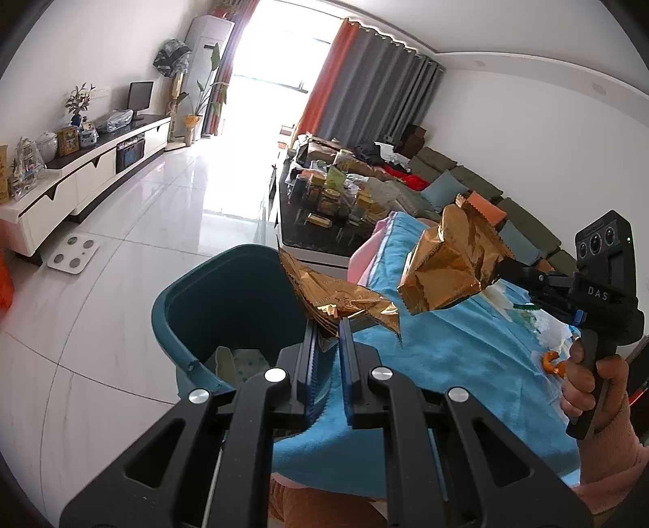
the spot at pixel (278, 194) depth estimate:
115 cm
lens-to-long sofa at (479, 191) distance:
188 cm
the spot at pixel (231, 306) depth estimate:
28 cm
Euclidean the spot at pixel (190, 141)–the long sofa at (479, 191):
303 cm
